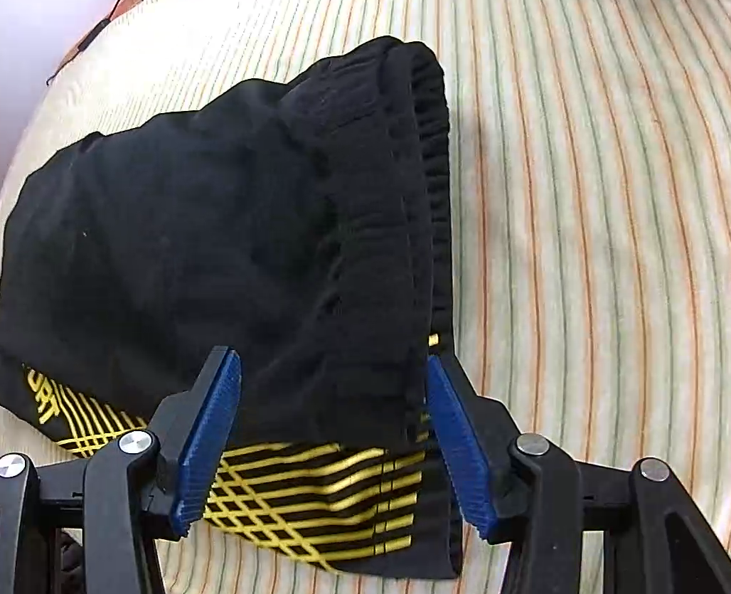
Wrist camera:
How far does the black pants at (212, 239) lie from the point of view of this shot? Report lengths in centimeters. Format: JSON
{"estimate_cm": 18.0}
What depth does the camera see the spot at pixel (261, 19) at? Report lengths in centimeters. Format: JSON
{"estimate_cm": 25.6}
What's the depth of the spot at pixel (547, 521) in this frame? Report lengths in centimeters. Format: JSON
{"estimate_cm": 6.0}
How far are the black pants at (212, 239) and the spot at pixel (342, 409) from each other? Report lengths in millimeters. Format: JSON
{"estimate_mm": 92}
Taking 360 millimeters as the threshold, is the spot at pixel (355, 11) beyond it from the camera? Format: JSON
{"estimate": false}
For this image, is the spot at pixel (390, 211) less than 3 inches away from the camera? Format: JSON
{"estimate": false}
